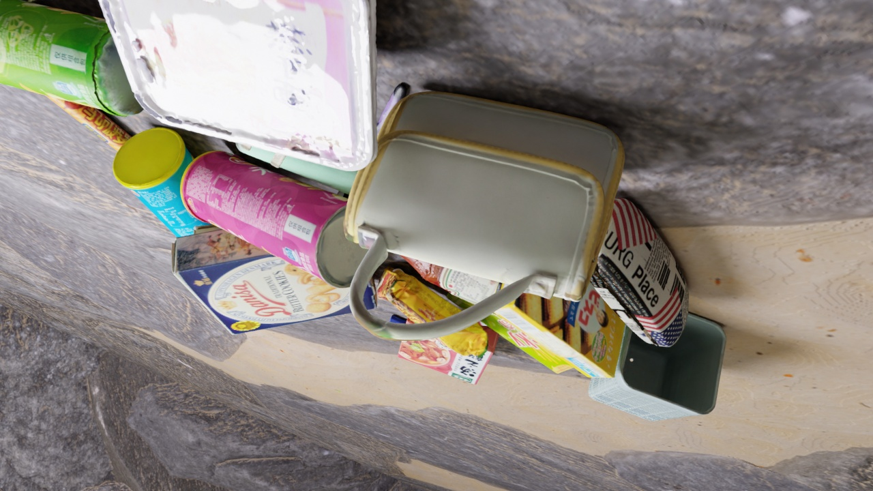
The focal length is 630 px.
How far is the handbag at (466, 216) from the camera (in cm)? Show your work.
Opposite edges: (344, 212), (612, 212)
Physical size ≈ 16.9 cm
Size in pixels = 612 - 344 = 268 px
Distance from the camera = focal length * physical size / size in pixels = 630 * 16.9 / 268 = 39.7 cm
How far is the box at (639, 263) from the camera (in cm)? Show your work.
Opposite edges: (615, 198), (670, 346)
Physical size ≈ 12.7 cm
Size in pixels = sqrt((670 - 615)^2 + (346 - 198)^2) = 158 px
Distance from the camera = focal length * physical size / size in pixels = 630 * 12.7 / 158 = 50.6 cm
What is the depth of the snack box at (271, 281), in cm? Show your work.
Opposite edges: (175, 240), (336, 315)
Physical size ≈ 19.5 cm
Size in pixels = sqrt((336 - 175)^2 + (315 - 240)^2) = 178 px
Distance from the camera = focal length * physical size / size in pixels = 630 * 19.5 / 178 = 69.0 cm
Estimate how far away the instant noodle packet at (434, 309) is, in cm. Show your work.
Opposite edges: (381, 276), (487, 349)
Physical size ≈ 14.3 cm
Size in pixels = sqrt((487 - 381)^2 + (349 - 276)^2) = 129 px
Distance from the camera = focal length * physical size / size in pixels = 630 * 14.3 / 129 = 69.8 cm
